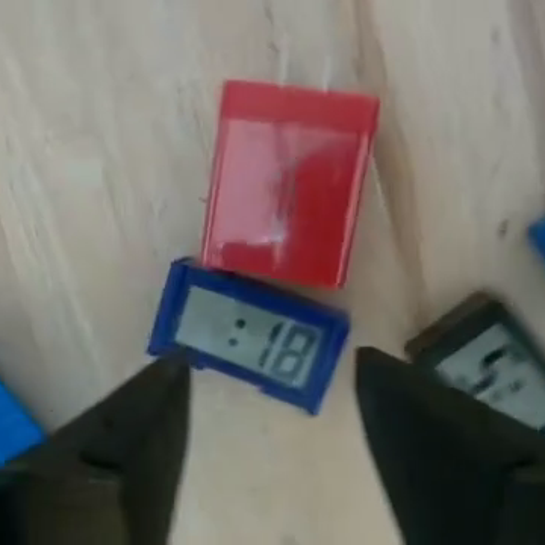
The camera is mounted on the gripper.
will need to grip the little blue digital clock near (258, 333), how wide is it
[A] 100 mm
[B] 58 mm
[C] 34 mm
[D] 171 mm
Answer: C
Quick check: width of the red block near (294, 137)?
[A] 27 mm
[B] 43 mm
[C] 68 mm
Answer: B
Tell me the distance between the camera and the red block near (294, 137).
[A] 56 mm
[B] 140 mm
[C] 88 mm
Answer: B
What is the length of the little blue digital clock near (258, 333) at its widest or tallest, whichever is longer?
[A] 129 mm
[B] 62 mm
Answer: B
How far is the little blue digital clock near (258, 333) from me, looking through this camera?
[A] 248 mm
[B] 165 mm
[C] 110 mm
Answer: B
